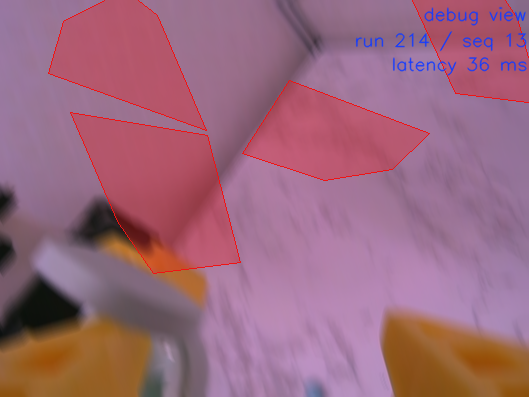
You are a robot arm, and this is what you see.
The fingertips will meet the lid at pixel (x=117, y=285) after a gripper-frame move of 0.04m to the left, 0.02m up and 0.01m back.
